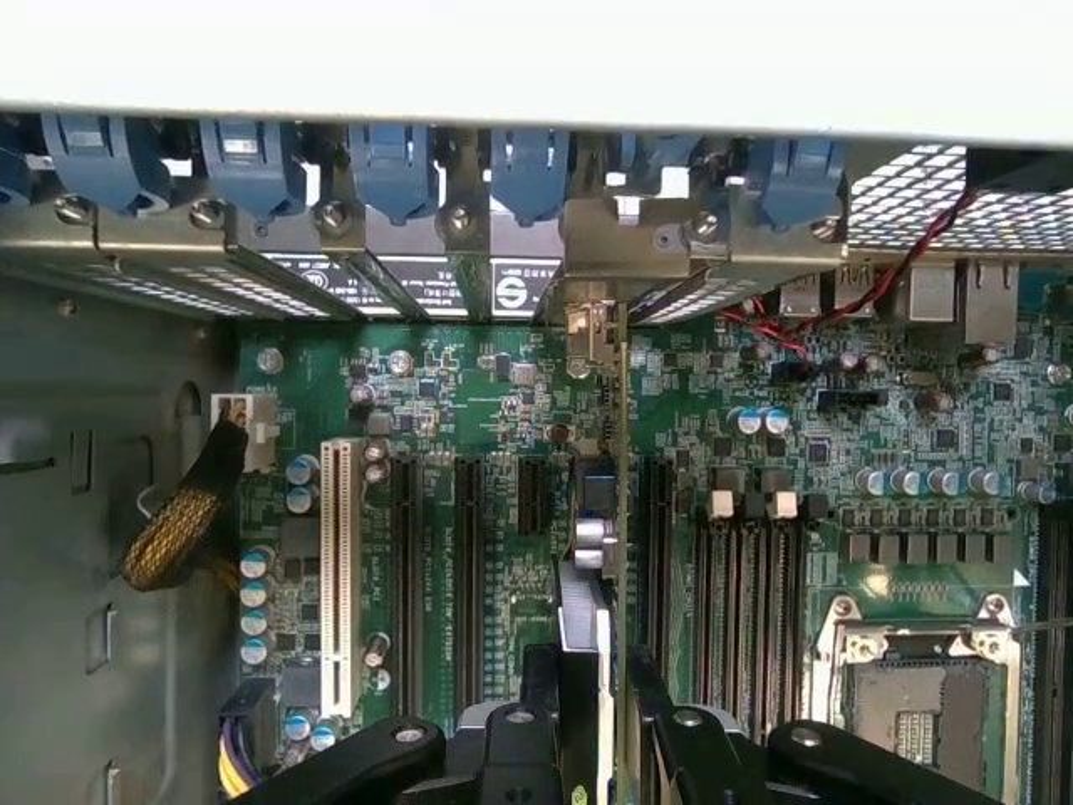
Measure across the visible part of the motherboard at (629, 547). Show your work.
Actual size ≈ 27.3 cm
Edge pixels: (243, 547), (1038, 547)
Apparent size = 1038 - 243 = 795 px
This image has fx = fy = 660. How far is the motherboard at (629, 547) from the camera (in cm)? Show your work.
Depth = focal length × actual size / apparent size = 660 × 27.3 / 795 = 22.7 cm
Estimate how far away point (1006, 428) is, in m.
0.229
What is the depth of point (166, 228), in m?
0.103
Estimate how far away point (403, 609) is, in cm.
21.5
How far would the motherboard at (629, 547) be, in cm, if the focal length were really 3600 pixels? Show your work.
Depth = focal length × actual size / apparent size = 3600 × 27.3 / 795 = 123.6 cm
